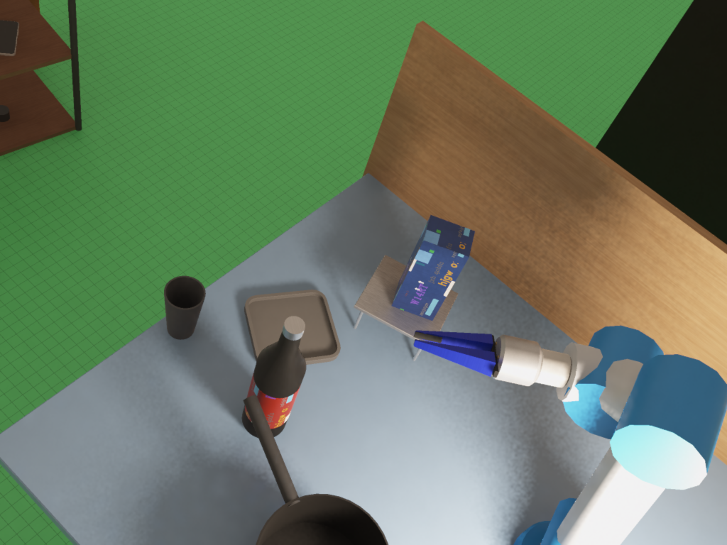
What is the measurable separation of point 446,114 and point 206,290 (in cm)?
56.0

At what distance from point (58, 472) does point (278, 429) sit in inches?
13.56

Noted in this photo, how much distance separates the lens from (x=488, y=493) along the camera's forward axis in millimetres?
1382

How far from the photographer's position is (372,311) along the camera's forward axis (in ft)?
4.745

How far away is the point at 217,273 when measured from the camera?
8.015 ft

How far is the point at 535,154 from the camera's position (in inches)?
56.71

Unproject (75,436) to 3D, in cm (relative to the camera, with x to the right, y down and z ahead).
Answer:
(-45.4, 25.9, 126.7)

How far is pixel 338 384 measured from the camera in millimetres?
1435

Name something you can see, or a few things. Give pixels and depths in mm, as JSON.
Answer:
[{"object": "box", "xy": [433, 267], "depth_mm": 1354}, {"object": "cup", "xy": [183, 297], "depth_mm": 1394}]

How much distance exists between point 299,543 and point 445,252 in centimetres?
51.6

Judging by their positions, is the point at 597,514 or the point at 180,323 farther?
the point at 180,323

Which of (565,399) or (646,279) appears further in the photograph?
(646,279)

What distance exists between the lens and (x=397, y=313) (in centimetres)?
145.7

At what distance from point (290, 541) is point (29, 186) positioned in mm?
1661

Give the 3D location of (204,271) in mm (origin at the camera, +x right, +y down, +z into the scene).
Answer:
(-481, -3, 2436)

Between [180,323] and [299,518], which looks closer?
[299,518]

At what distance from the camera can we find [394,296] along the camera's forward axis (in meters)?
1.476

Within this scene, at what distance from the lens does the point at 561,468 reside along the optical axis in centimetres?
144.5
